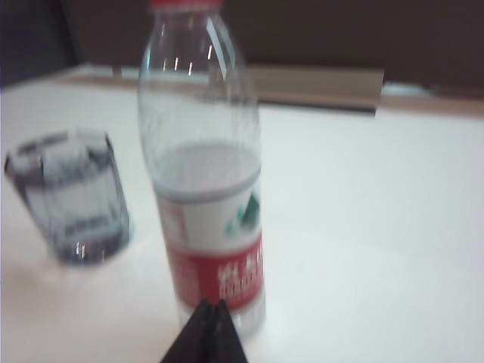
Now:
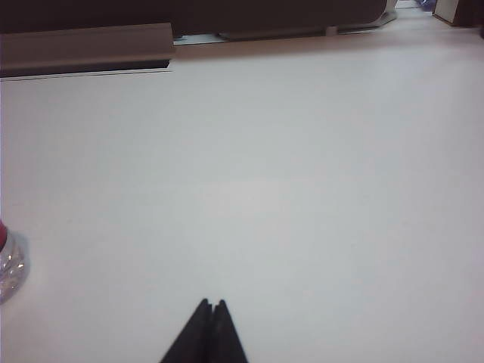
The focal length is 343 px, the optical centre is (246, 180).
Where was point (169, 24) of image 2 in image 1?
[381, 74]
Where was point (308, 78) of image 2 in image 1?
out of view
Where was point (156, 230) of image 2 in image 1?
[405, 319]
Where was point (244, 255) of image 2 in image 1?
out of view
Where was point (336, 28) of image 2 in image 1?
out of view
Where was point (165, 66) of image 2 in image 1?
[373, 114]
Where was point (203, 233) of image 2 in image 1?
[470, 345]
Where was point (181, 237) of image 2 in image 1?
[441, 342]
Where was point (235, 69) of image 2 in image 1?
[460, 132]
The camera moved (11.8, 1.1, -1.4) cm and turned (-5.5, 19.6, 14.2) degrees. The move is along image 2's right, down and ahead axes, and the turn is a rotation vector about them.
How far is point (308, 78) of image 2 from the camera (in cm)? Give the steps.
In image 1: out of view, so can't triangulate
Depth by eye ~ 54.7 cm
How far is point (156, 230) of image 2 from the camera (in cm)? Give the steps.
In image 1: (405, 319)
Lens distortion: small
Corrected for the turn = (405, 319) rotated by (5.5, -19.6, -14.2) degrees = (297, 246)
Parallax in x = 297 - 156 = 141 px
Pixels from centre = 297 - 246 = 51 px
Depth = (focal length * move right - pixels from centre * move ahead) / parallax = (343 * 11.8 - 51 * (-1.4)) / 141 = (4047.4 - (-71.4)) / 141 = 4118.8 / 141 = 29.2 cm
